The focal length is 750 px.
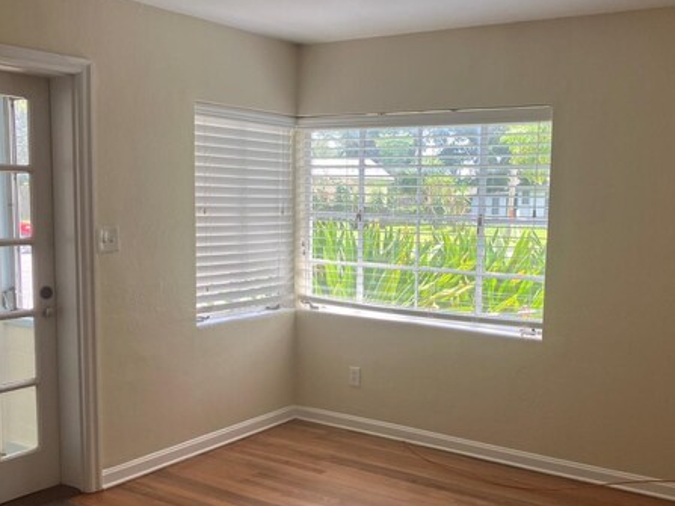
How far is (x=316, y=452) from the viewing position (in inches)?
168

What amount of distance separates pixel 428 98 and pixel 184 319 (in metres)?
1.83

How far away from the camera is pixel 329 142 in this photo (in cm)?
477

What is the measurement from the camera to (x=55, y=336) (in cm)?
369

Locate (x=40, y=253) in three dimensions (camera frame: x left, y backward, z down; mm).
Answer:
(1390, -3605, 3)

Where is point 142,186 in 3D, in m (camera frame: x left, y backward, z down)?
(0.98, -3.86, -0.33)

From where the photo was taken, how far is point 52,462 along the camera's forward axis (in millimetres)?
3725

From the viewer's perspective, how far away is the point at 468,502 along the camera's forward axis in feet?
11.7

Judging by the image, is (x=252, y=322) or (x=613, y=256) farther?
(x=252, y=322)

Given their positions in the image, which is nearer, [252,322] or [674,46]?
[674,46]

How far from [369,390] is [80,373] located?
5.74 feet

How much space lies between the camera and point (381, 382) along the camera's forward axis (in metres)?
4.56

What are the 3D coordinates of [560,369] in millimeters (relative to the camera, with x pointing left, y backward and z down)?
(-1184, -3876, 616)

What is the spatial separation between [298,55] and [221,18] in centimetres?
78

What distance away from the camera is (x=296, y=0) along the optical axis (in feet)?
11.8

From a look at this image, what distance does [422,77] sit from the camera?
427 cm

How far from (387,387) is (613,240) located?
164 cm

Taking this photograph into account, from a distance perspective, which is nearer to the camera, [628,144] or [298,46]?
[628,144]

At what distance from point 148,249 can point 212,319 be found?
0.66 m

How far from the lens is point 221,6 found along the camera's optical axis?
3.81 meters

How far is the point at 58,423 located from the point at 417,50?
2.75 meters
